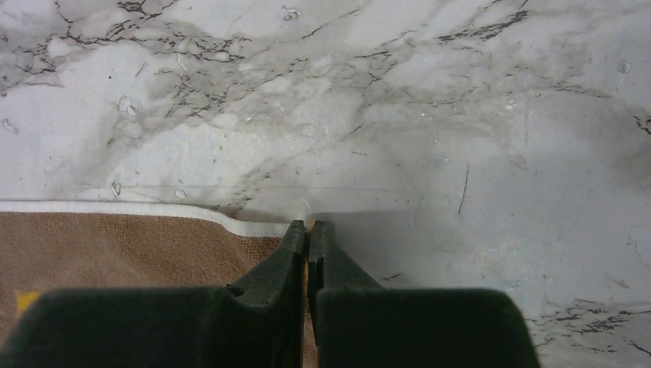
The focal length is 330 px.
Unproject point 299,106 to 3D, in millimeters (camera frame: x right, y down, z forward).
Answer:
(-12, -35, 146)

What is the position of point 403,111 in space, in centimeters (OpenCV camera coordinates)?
(3.1, -3.0, 13.5)

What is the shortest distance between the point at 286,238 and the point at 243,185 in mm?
52

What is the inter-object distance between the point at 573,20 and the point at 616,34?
15 mm

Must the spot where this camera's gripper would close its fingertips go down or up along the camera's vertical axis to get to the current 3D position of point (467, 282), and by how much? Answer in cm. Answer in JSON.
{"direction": "down", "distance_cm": 2.3}

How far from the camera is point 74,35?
0.554ft

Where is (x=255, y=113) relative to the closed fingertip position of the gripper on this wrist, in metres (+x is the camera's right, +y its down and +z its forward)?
(-0.026, -0.052, 0.003)

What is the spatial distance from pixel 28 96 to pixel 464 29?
0.228m

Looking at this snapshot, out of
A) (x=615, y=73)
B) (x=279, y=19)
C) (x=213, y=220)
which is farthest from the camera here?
(x=213, y=220)

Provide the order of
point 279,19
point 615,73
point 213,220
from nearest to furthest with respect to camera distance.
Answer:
point 615,73 → point 279,19 → point 213,220

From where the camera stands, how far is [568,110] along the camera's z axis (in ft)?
0.395

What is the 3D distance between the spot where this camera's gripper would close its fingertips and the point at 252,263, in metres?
0.041

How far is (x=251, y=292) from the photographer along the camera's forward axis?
0.072 meters

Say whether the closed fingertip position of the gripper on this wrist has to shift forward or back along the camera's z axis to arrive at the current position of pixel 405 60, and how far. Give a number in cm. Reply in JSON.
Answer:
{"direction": "back", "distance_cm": 1.8}

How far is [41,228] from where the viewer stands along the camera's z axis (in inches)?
7.83

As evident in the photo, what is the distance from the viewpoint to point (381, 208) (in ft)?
0.476

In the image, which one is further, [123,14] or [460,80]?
[123,14]

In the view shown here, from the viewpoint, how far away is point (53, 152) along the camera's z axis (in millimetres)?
187

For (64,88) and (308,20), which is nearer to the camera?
(308,20)

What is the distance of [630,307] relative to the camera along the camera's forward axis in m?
0.127

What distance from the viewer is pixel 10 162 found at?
0.647 feet

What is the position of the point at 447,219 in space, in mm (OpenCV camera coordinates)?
(50, 14, 139)

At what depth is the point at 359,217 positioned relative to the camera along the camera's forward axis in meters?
0.148

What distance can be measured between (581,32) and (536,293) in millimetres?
100

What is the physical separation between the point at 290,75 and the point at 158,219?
0.337ft

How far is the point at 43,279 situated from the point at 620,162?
303mm
